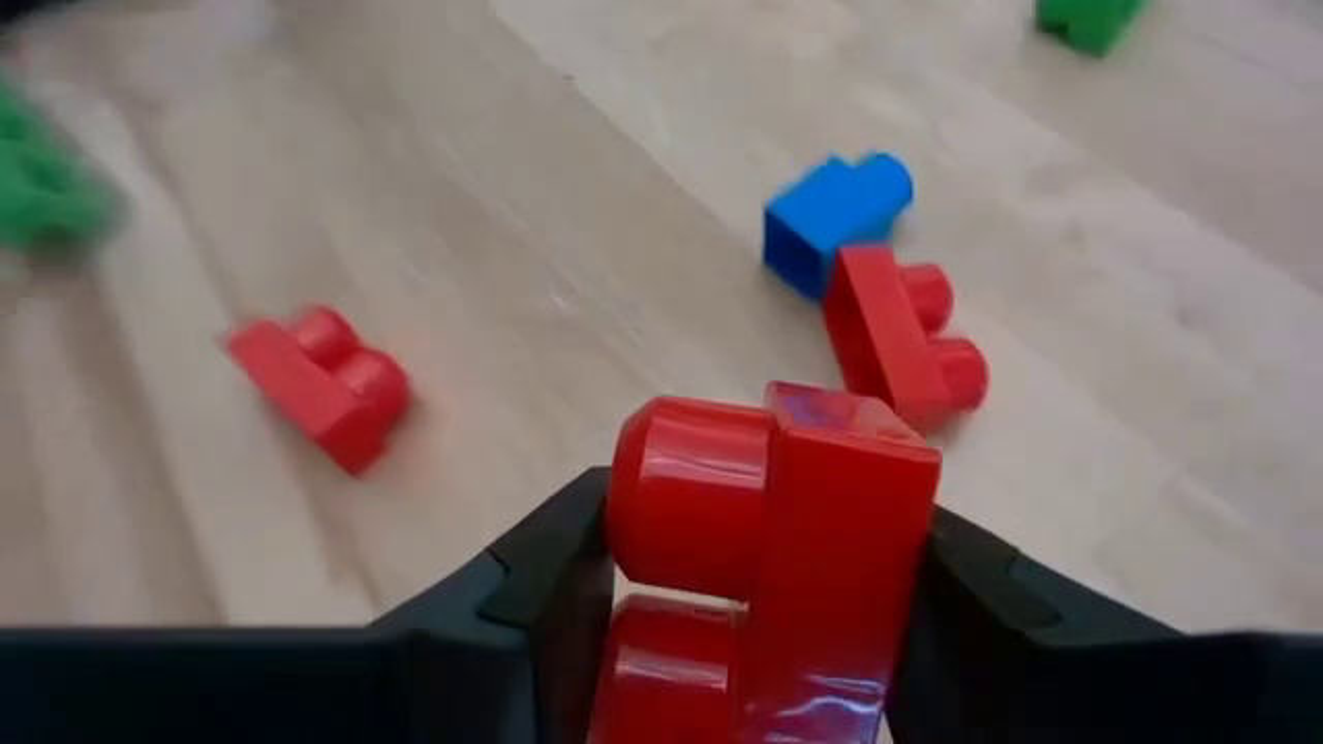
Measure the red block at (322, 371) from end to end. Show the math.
True size ≈ 6.2 cm
Edges: (268, 321), (387, 432)
Size in pixels = √((387 - 268)² + (432 - 321)²) = 163 px
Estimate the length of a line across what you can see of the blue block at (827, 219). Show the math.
True size ≈ 6.2 cm
Edges: (772, 270), (894, 159)
Size in pixels = √((894 - 772)² + (270 - 159)²) = 165 px
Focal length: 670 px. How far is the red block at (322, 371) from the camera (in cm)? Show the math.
Distance from the camera = focal length × true size / size in pixels = 670 × 6.2 / 163 = 25.5 cm
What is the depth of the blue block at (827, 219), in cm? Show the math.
Distance from the camera = focal length × true size / size in pixels = 670 × 6.2 / 165 = 25.2 cm
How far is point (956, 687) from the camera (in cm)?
7.0
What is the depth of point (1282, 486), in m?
0.212
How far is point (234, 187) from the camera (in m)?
0.330
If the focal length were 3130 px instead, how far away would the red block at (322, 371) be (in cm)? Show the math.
Distance from the camera = focal length × true size / size in pixels = 3130 × 6.2 / 163 = 119.1 cm
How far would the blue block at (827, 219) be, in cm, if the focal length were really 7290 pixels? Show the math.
Distance from the camera = focal length × true size / size in pixels = 7290 × 6.2 / 165 = 273.9 cm
